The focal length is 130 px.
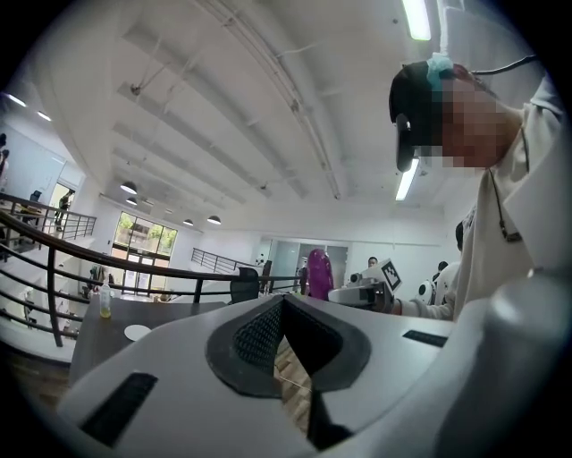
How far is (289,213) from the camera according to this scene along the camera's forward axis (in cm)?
486.8

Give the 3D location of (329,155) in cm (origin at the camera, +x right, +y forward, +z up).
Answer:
(86.5, 234.1, 142.3)

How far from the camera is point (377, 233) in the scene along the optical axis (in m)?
3.211

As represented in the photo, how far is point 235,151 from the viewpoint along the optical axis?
3.167 m

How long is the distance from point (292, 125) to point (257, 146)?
0.876m

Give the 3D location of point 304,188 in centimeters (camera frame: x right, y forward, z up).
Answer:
(63.5, 417.1, 130.1)

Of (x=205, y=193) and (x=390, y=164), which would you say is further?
(x=205, y=193)

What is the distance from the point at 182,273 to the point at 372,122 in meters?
3.295

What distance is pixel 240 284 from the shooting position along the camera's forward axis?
153.0 centimetres

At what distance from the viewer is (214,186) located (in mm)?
4707

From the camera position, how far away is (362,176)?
288.7 cm

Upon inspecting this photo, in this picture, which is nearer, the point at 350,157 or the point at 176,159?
the point at 350,157

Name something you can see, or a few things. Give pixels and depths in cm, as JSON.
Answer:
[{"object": "eggplant", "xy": [319, 274], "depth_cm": 21.4}]

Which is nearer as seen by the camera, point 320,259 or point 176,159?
point 320,259

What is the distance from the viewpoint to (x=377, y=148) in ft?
6.775

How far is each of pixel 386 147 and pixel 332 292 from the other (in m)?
3.025

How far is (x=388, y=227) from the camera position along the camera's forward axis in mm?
3076

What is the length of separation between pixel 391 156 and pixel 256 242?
16.697ft
